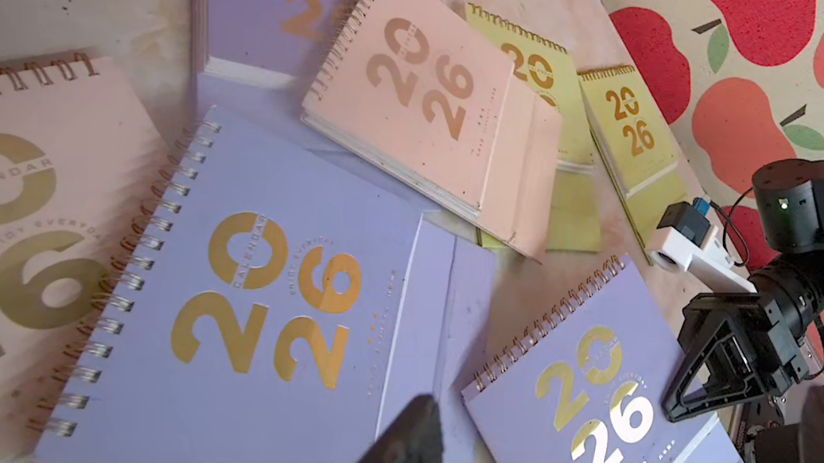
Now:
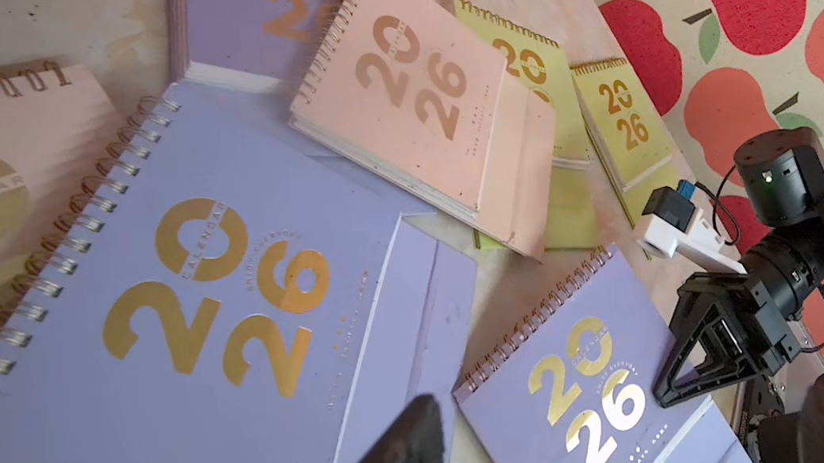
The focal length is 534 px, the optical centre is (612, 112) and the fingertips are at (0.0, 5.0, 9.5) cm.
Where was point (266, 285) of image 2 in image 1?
[307, 289]
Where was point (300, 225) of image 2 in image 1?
[333, 231]
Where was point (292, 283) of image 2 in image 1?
[329, 286]
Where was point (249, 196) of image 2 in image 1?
[286, 207]
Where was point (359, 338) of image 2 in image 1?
[390, 333]
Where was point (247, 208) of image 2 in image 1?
[285, 219]
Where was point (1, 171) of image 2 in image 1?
[31, 153]
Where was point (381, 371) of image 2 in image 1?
[409, 361]
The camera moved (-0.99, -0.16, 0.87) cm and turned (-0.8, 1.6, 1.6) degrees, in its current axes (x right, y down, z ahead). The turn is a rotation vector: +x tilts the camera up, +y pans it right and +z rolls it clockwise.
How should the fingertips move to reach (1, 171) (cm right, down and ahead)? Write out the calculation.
Same point in image 1: (31, 153)
Lens distortion: small
With the camera's turn undone = (31, 153) rotated by (0.8, -1.6, -1.6) degrees = (-1, 164)
Shift in y = 164 - 171 = -7 px, too small to triangulate
Depth ≈ 21.0 cm
Right of the camera = (x - centre x) * depth / focal length = (1 - 612) * 21.0 / 534 = -24.0 cm
Down from the camera = (y - centre y) * depth / focal length = (171 - 112) * 21.0 / 534 = 2.3 cm
Offset = (right, down, depth) - fingertips = (-24.0, 2.3, 21.0) - (0.0, 5.0, 9.5) = (-24.0, -2.7, 11.5) cm
Would the fingertips close on that exact spot? no
